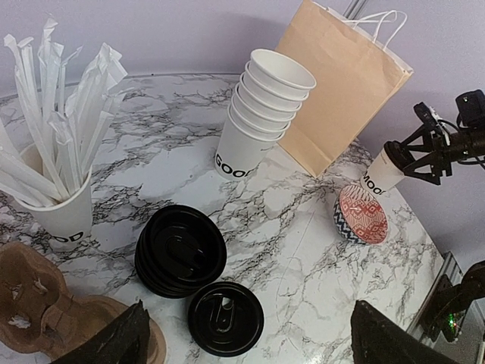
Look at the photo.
### To shrink the gap between the brown pulp cup carrier located at (44, 318) and the top cup located at (282, 68), which way in the picture should the brown pulp cup carrier located at (44, 318) be slid, left or right?
right

### Suppose a person claims the top cup located at (282, 68) is closer to the lens than the brown pulp cup carrier located at (44, 318). Is that person wrong or right?
wrong

### After rotating the image 360 degrees, does the top cup located at (282, 68) appear to the left of the brown pulp cup carrier located at (44, 318)?
no

